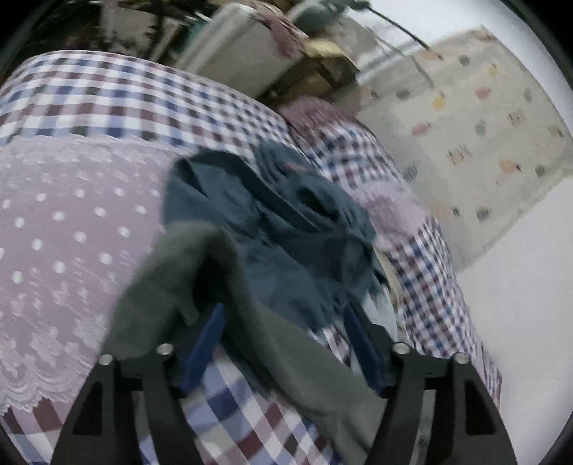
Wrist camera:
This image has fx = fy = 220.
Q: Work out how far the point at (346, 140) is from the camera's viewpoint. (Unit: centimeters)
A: 63.5 centimeters
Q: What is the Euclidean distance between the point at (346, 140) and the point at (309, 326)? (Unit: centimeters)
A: 60.0 centimeters
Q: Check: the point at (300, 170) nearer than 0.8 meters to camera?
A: yes
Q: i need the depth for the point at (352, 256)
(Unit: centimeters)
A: 31.4 centimeters
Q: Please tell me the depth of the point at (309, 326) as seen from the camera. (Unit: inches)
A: 11.4 inches
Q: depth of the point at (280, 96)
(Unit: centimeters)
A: 99.8 centimeters
